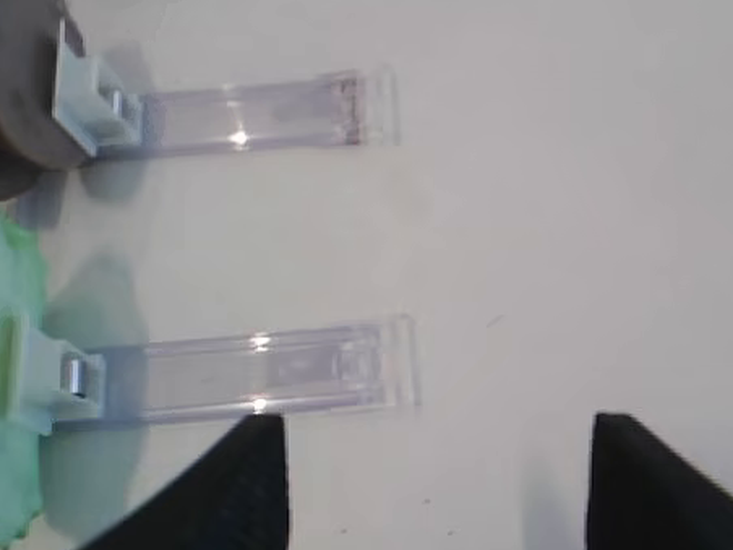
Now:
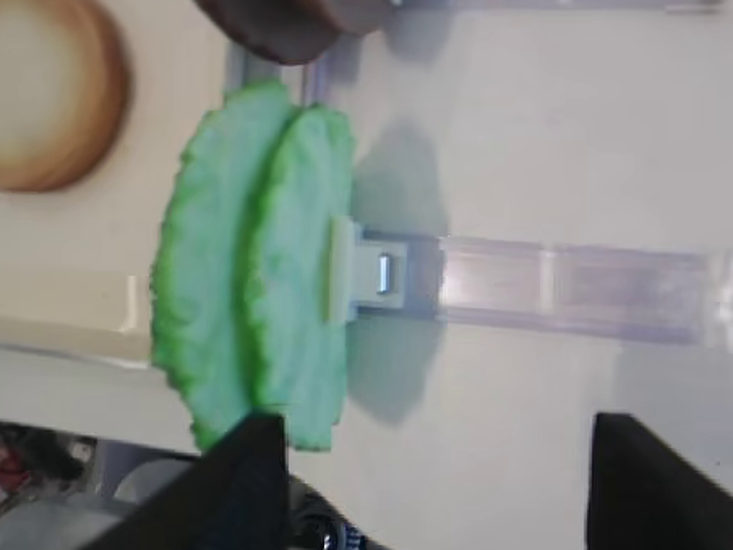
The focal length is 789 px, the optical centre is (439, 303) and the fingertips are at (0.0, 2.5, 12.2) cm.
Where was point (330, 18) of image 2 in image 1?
[11, 143]
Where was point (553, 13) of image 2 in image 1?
[233, 158]
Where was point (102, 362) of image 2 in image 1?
out of view
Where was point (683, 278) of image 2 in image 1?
[361, 348]
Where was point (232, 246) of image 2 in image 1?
out of view
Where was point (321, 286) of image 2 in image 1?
out of view
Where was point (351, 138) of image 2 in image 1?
[41, 258]
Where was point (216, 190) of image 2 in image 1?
out of view
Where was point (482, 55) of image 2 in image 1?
[174, 192]
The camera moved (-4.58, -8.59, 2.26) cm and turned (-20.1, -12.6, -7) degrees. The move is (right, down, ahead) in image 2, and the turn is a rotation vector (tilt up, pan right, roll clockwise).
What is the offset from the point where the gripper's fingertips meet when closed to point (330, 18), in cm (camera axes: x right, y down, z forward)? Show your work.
Same point in image 1: (11, 143)
Lens distortion: small
Corrected for the turn = (11, 143) rotated by (20.1, 12.6, 7) degrees = (210, -197)
Parallax in y = -197 - 18 = -215 px
Pixels from centre = -197 - 303 = -500 px
Depth = (focal length * move down - pixels from centre * move ahead) / parallax = (789 * (-8.59) - (-500) * 2.26) / (-215) = (-6777.51 - (-1130)) / (-215) = -5647.51 / (-215) = 26.3 cm
Right of the camera = (x - centre x) * depth / focal length = (330 - 439) * 26.3 / 789 = -3.6 cm
Down from the camera = (y - centre y) * depth / focal length = (18 - 303) * 26.3 / 789 = -9.5 cm
Offset = (right, down, depth) - fingertips = (-3.6, -9.5, 26.3) - (0.0, 2.5, 12.2) = (-3.6, -12.0, 14.1) cm
If I closed now, would that point be between the fingertips? no
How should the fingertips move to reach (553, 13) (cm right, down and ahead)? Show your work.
Same point in image 1: (233, 158)
Lens distortion: small
Corrected for the turn = (233, 158) rotated by (20.1, 12.6, 7) degrees = (436, -169)
Parallax in y = -169 - 13 = -182 px
Pixels from centre = -169 - 303 = -472 px
Depth = (focal length * move down - pixels from centre * move ahead) / parallax = (789 * (-8.59) - (-472) * 2.26) / (-182) = (-6777.51 - (-1066.72)) / (-182) = -5710.79 / (-182) = 31.4 cm
Right of the camera = (x - centre x) * depth / focal length = (553 - 439) * 31.4 / 789 = 4.5 cm
Down from the camera = (y - centre y) * depth / focal length = (13 - 303) * 31.4 / 789 = -11.5 cm
Offset = (right, down, depth) - fingertips = (4.5, -11.5, 31.4) - (0.0, 2.5, 12.2) = (4.5, -14.0, 19.2) cm
If I closed now, would that point be between the fingertips? no
